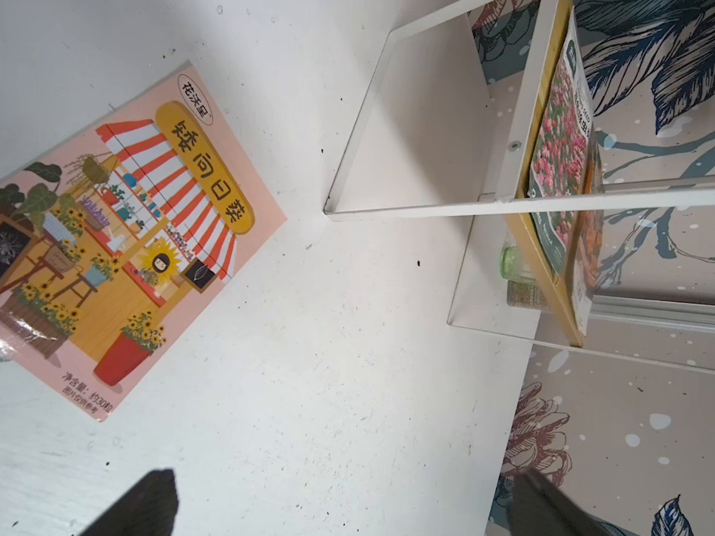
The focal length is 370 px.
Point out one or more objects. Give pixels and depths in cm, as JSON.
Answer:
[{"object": "pink seed packet", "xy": [80, 239], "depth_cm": 19.0}]

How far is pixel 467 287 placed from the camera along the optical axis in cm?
57.1

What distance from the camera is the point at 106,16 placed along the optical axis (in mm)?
197

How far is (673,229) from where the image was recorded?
0.728m

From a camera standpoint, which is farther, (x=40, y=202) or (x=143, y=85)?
(x=143, y=85)

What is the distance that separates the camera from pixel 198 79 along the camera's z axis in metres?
0.234

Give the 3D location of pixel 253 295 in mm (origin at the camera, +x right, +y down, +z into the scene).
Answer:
(-80, 20, 276)

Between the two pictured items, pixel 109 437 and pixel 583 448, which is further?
pixel 583 448

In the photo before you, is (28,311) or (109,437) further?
(109,437)

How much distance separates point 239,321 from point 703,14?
2.134ft

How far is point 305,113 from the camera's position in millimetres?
308

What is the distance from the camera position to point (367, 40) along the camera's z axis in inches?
14.30

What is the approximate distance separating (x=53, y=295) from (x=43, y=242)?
0.083ft

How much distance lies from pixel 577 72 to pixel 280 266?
0.288 meters

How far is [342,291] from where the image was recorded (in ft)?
1.158

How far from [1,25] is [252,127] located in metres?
0.137

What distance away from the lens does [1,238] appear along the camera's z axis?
0.546 ft

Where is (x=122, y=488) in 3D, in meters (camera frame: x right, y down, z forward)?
(-0.141, 0.123, 0.211)
